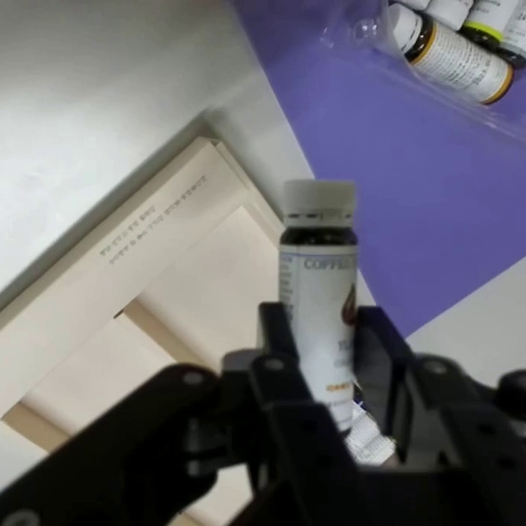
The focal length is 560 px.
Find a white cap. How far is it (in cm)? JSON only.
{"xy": [320, 201], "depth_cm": 16.2}
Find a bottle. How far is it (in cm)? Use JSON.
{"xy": [316, 283], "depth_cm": 15.9}
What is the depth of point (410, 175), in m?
0.340
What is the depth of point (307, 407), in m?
0.104
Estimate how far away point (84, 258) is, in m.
0.268
